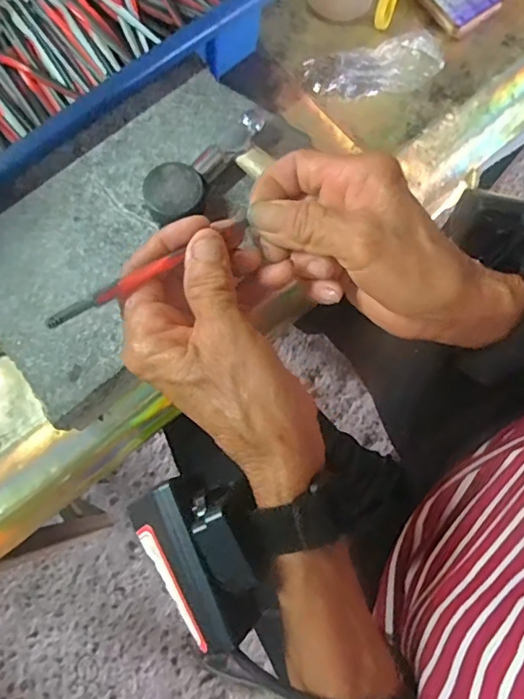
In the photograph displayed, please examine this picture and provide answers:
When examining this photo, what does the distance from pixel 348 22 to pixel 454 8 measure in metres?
0.088

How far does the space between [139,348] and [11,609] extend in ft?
2.632

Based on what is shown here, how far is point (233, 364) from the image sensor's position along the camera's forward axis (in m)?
0.209

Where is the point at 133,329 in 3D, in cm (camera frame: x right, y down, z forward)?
(-5.4, -0.8, 22.4)

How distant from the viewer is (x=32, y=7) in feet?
1.283

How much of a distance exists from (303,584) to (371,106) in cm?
38.6

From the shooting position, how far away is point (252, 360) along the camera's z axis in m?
0.211

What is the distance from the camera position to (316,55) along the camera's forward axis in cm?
45.8

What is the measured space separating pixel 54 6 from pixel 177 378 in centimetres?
33.6

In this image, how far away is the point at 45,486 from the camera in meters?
0.389

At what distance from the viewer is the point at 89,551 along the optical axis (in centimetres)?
85.2

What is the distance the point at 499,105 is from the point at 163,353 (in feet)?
1.289

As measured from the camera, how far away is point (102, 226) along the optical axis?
35.1cm

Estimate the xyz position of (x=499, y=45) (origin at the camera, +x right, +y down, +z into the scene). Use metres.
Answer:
(0.204, -0.262, 0.460)

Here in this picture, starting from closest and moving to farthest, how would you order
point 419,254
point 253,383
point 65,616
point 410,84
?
1. point 253,383
2. point 419,254
3. point 410,84
4. point 65,616

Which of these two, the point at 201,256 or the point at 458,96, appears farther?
the point at 458,96

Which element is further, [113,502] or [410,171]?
[113,502]

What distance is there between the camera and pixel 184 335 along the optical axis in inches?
8.93

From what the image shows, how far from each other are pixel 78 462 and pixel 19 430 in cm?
4.8

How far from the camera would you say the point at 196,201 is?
0.342m

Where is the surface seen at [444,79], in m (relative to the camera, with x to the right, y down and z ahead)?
(0.154, -0.229, 0.453)

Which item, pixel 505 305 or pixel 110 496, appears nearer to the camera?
pixel 505 305

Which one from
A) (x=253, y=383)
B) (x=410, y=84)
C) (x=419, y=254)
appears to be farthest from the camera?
(x=410, y=84)
